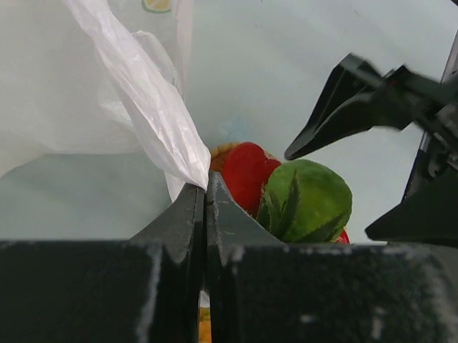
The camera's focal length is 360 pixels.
Query: Sideways distance, fingertips to the red pepper located at x=247, y=170? Use a full sentence.
Result: To line the gripper up with the red pepper located at x=247, y=170, it needs to move 3.8 cm right.
Query: Along the gripper's pointing direction, how far is the fingertip plane from the red pepper located at x=247, y=170? Use a full sentence.
Result: The fingertips would draw level with the red pepper located at x=247, y=170 after a forward move of 10.9 cm.
